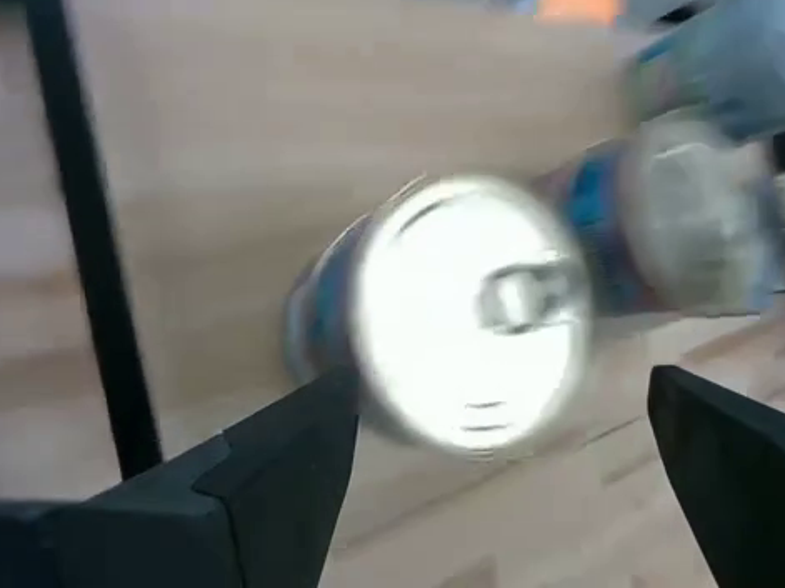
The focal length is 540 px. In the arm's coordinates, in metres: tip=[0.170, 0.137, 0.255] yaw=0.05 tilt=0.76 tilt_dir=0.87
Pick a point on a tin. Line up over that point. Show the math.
Tin: at (440, 302)
Where the gripper would land: (414, 388)
Offset right in the image ≈ 0.008 m
Offset up in the image ≈ 0.024 m
Image right, in the arm's axes = (cos(yaw), sin(yaw)) = (cos(0.05), sin(0.05)) = (0.999, 0.050)
Image up, in the arm's axes = (-sin(yaw), cos(yaw)) = (-0.050, 0.999)
Move = offset right * image right + offset up * image up = 0.008 * (0.999, 0.050) + 0.024 * (-0.050, 0.999) = (0.007, 0.024) m
Target = tip + move = (0.170, 0.137) + (0.007, 0.024) = (0.177, 0.161) m
Distance to move = sqrt(0.007^2 + 0.024^2) = 0.025 m
Lined up before the move (within 0.02 m)? 0.025 >= 0.02, so no
